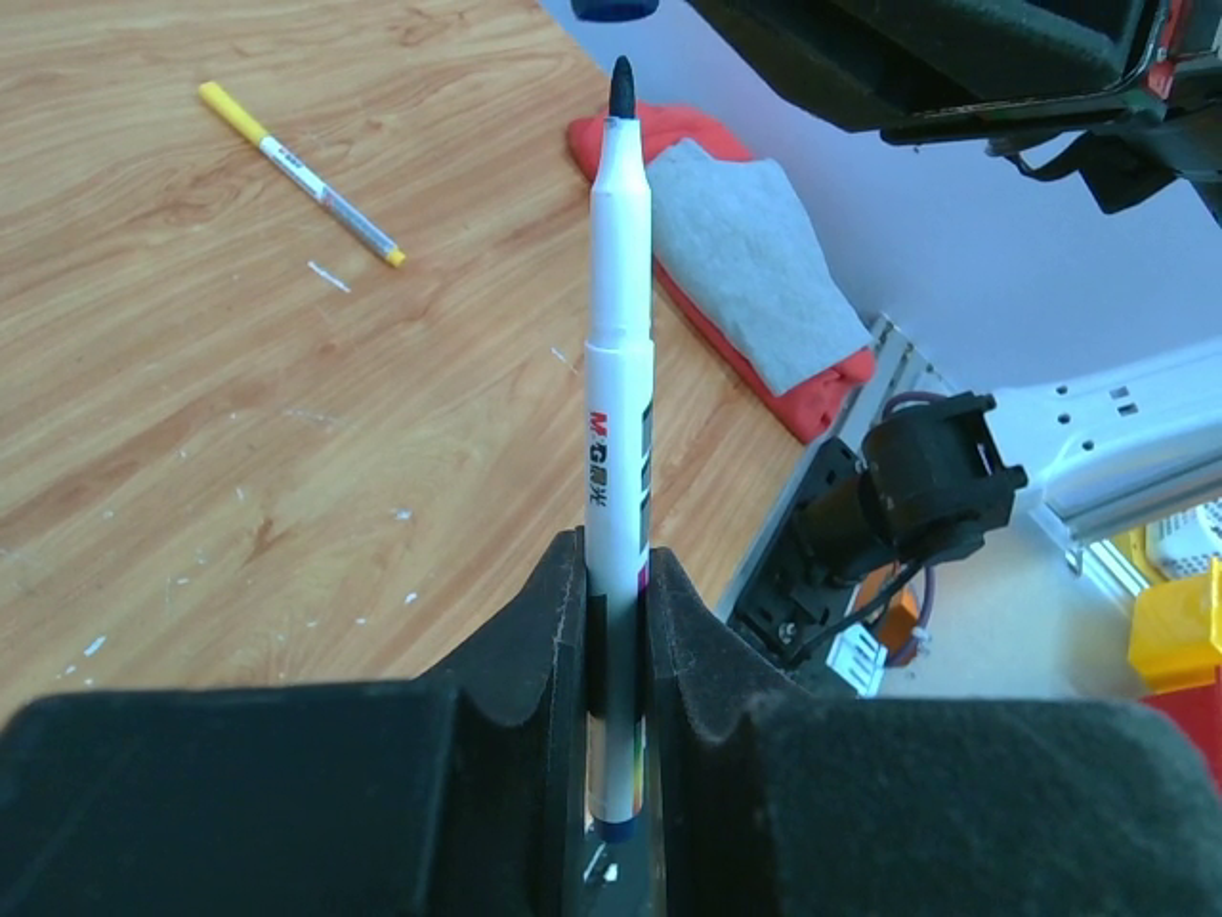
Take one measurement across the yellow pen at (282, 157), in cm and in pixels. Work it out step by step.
Actual span: about 14.5 cm
Edge pixels: (201, 84), (402, 264)
Apparent span = sqrt((402 - 201)^2 + (264 - 84)^2) = 270 px
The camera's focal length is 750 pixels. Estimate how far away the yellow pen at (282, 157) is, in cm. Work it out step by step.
Distance from the camera = focal length * actual span / apparent span = 750 * 14.5 / 270 = 40.3 cm
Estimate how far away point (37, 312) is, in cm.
32.2
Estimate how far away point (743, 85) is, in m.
0.66
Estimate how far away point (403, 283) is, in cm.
43.7
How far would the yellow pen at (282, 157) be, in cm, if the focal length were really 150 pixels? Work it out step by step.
Distance from the camera = focal length * actual span / apparent span = 150 * 14.5 / 270 = 8.1 cm
